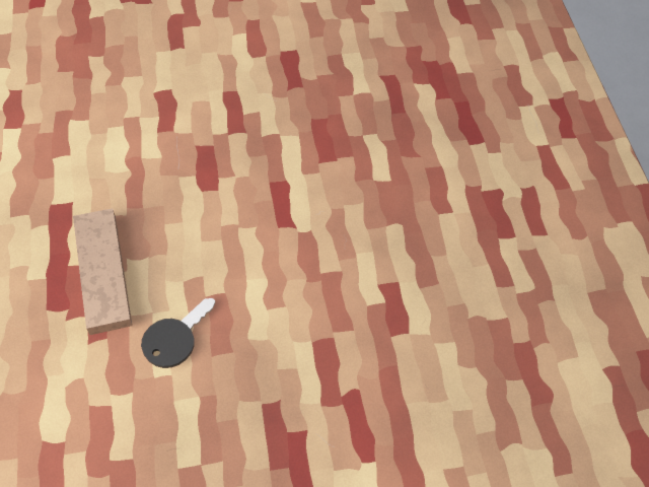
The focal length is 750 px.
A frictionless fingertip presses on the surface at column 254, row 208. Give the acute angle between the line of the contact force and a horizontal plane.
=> 90 degrees
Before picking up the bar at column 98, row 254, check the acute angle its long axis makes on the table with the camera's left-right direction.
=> 75 degrees
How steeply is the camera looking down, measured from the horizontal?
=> 58 degrees
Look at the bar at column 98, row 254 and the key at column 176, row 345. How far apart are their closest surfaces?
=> 0.9 cm
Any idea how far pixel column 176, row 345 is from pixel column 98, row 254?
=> 6.9 cm
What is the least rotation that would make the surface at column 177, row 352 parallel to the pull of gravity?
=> 90 degrees
